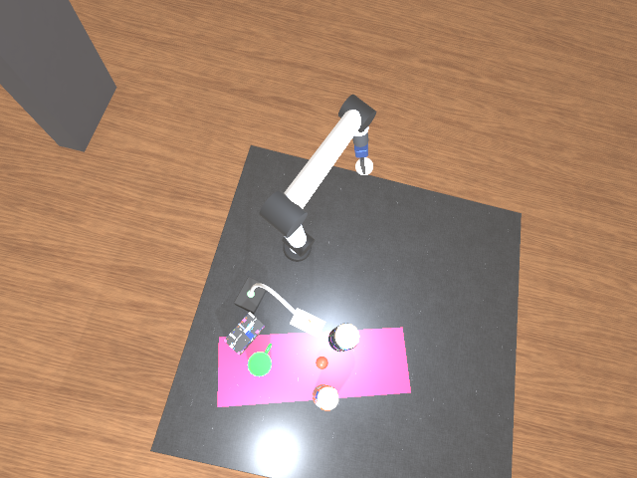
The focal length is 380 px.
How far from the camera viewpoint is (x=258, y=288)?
1336mm

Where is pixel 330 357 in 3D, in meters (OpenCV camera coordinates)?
(0.043, 0.412, 1.336)

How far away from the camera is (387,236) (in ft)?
4.949

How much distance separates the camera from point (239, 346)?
1235 mm

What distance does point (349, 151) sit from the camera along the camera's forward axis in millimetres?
2387

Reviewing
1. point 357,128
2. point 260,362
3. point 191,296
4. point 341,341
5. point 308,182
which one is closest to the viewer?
point 308,182

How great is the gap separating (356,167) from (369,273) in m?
0.399

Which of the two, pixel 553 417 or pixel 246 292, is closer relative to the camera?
pixel 246 292

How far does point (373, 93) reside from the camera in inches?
100.57

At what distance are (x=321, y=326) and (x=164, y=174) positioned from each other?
1.432 m

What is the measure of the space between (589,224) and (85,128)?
3070 mm

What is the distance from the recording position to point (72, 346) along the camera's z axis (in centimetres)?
185.9

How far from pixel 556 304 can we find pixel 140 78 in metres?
2.849

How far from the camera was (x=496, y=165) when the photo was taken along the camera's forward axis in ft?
8.122

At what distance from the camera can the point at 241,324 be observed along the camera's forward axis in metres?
1.258

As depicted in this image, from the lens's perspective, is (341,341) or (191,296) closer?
(341,341)

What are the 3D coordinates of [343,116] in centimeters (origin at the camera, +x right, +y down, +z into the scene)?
(7.5, -36.5, 113.8)
